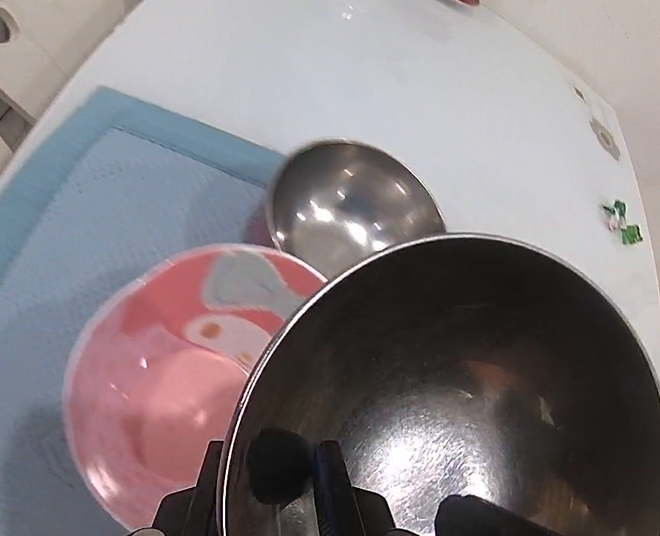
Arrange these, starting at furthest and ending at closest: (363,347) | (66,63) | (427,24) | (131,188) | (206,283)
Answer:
(427,24) > (66,63) > (131,188) > (206,283) > (363,347)

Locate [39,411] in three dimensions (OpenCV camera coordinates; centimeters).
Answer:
(-15.8, 7.4, 20.1)

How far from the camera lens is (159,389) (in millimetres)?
225

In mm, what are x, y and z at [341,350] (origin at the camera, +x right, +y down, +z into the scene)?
(3, 23, 126)

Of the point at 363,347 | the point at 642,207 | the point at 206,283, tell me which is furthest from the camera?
the point at 642,207

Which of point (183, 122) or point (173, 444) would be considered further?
point (183, 122)

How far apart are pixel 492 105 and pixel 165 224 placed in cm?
44.0

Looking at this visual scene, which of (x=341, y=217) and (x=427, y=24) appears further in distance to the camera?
(x=427, y=24)

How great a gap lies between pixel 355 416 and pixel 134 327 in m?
0.121

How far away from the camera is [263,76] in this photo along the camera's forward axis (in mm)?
382

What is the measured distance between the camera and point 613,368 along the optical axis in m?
0.121

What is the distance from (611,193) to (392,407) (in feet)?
2.125

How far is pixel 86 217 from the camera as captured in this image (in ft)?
0.835

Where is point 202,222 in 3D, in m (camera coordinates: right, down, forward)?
(-0.081, -0.031, 0.286)

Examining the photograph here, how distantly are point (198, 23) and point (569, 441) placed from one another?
0.441m

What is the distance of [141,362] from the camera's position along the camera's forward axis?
20.9 cm

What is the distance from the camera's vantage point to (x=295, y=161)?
0.262 metres

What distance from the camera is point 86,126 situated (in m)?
0.278

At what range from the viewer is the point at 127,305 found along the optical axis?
0.631 feet

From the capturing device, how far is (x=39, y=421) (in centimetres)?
19.9

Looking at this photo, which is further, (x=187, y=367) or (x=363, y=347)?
(x=187, y=367)

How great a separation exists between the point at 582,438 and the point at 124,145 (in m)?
0.309

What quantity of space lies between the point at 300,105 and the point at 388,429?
315 millimetres
